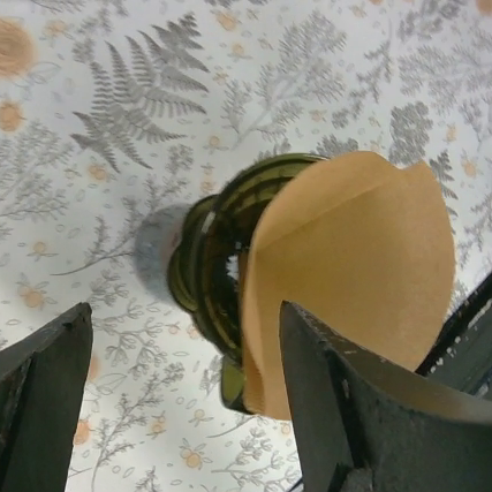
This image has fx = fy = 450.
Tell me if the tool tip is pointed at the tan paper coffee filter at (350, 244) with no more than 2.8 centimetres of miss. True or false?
false
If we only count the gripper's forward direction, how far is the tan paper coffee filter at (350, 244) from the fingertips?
4.0 centimetres
